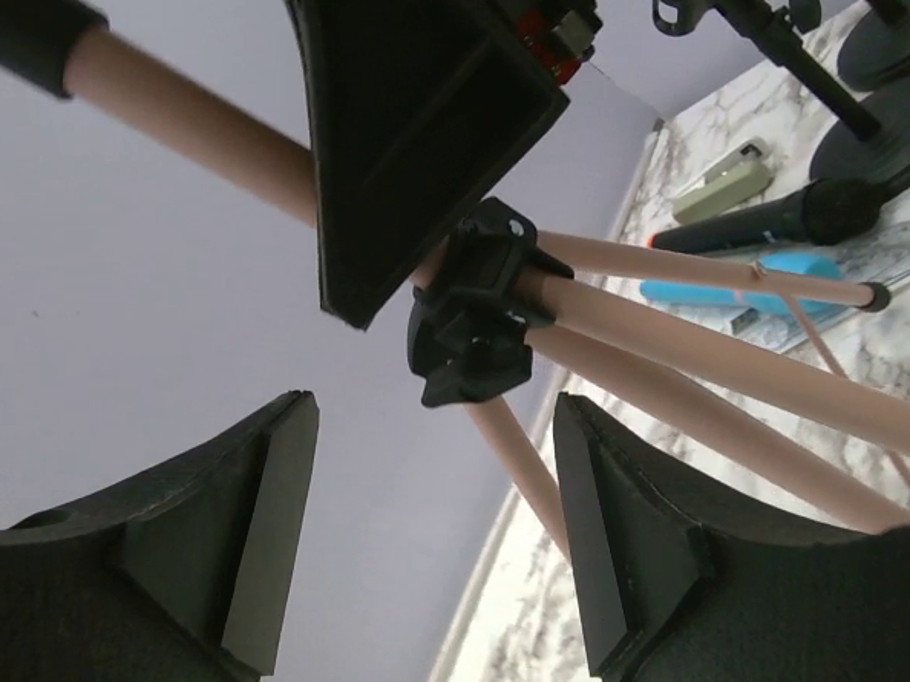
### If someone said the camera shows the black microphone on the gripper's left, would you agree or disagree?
disagree

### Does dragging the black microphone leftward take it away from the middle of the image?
no

